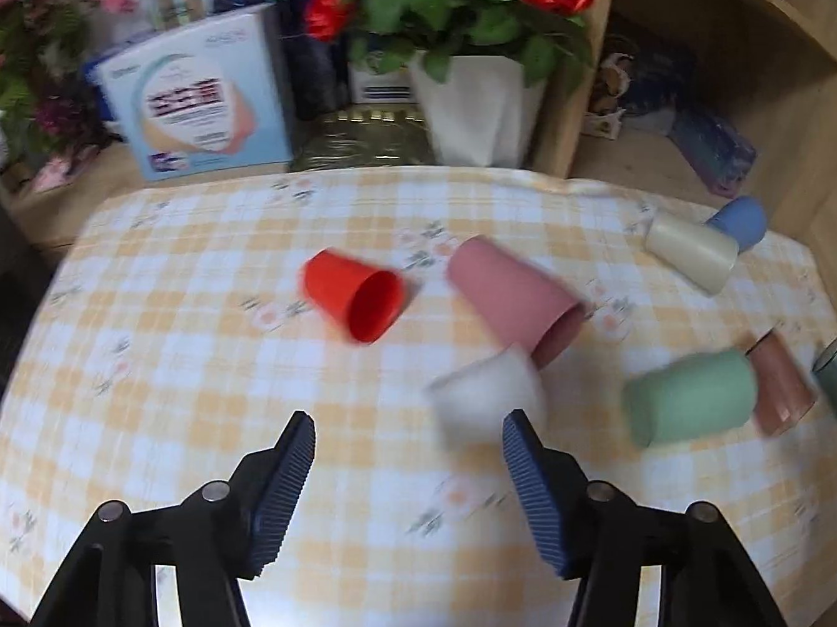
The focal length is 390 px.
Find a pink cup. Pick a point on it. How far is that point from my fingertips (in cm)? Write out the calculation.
Where the fingertips would meet: pixel (405, 417), depth ≈ 13.1 cm
Pink cup: pixel (526, 306), depth ≈ 25.4 cm
Forward = object depth − fingertip depth = 25.4 − 13.1 = 12.3 cm
Right of the fingertips ≈ 8.2 cm
Down from the fingertips ≈ -4.2 cm
Total distance = √(forward² + right² + down²) = √(12.3² + 8.2² + (-4.2)²) = 15.4 cm
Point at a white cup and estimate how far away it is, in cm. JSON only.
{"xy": [706, 255], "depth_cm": 30.5}
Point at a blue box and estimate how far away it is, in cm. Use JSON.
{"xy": [199, 97], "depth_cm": 40.2}
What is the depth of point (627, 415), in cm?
26.6
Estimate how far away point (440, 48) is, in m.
0.28
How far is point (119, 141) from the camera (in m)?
0.63
